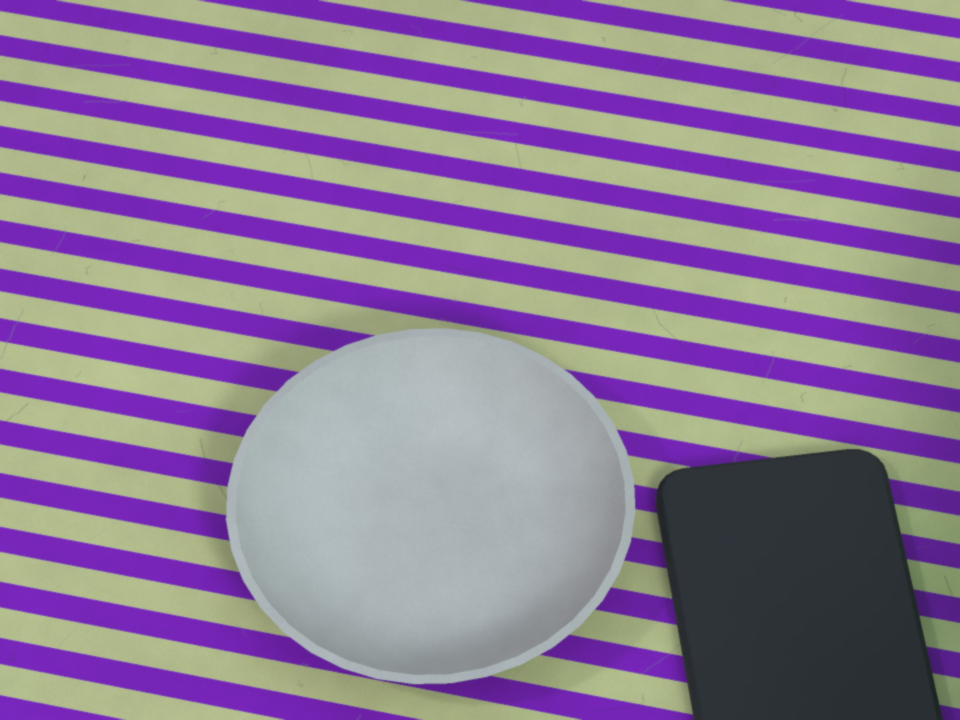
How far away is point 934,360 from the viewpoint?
1033 millimetres

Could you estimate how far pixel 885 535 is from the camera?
38.92 inches

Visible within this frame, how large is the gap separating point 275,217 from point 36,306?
8.6cm

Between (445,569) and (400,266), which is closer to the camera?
(445,569)

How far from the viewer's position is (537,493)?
3.289 ft

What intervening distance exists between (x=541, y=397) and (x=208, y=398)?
0.361 ft

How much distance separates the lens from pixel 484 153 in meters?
1.080

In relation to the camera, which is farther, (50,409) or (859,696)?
(50,409)

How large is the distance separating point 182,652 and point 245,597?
0.027m

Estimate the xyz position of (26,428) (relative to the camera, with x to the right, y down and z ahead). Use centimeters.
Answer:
(-14.7, 2.2, 102.4)

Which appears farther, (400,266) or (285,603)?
(400,266)

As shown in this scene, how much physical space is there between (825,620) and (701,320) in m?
0.121

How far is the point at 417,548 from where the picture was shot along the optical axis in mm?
993

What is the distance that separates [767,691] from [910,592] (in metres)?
0.057

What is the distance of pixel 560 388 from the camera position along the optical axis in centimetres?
100.3

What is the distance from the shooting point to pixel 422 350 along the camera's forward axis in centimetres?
101.3

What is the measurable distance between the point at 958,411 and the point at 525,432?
14.1cm

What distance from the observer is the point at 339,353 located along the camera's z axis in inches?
39.68

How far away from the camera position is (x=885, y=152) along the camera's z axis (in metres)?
1.078

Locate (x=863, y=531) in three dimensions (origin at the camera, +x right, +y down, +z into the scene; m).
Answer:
(0.120, 0.054, 0.989)

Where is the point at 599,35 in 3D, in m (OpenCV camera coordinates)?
(0.042, -0.114, 1.106)
